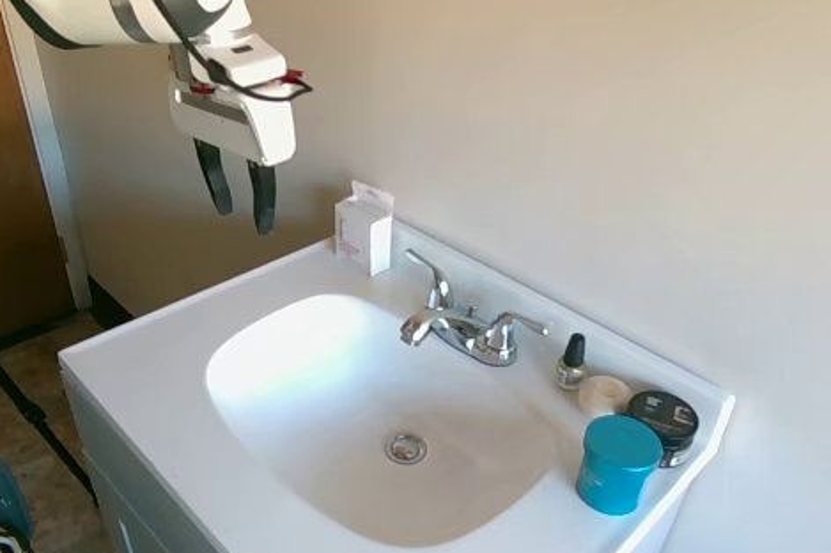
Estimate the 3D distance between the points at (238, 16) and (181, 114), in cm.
15.6
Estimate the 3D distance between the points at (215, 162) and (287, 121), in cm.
15.6
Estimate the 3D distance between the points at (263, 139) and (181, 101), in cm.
16.0
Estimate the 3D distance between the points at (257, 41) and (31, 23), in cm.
20.7
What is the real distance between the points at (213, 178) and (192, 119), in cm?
7.3
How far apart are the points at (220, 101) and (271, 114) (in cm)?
7.6
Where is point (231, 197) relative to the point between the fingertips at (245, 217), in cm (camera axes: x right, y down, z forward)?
-2.2, -2.7, 2.4
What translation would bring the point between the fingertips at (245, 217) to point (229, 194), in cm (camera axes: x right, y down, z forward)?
-2.4, -3.1, 2.0
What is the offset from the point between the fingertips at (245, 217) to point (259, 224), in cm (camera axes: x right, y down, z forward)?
2.4, 1.3, -4.2
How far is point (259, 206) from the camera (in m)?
0.771
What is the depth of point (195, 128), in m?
0.787
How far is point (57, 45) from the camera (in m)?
0.634
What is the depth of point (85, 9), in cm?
58.9
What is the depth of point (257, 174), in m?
0.746
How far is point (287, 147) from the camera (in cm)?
71.1
